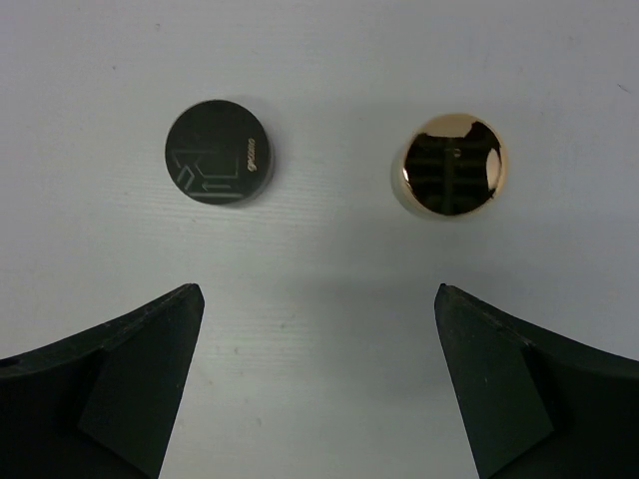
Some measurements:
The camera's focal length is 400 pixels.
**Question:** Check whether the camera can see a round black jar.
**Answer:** Yep.

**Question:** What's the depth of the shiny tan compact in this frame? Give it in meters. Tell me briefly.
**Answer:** It's roughly 0.205 meters from the lens.

